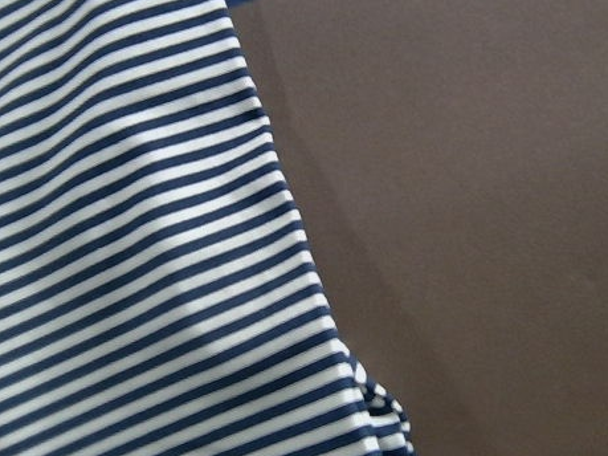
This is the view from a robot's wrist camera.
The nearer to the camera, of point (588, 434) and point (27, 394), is point (588, 434).
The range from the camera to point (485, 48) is 0.168 metres.
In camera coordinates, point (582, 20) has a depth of 0.162 metres.
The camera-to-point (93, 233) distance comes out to 0.178 metres.
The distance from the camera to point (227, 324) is 0.164 metres.
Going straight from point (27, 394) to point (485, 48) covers 0.162 metres.
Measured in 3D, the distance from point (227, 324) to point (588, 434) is 0.098 metres.
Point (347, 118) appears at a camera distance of 0.177 metres.
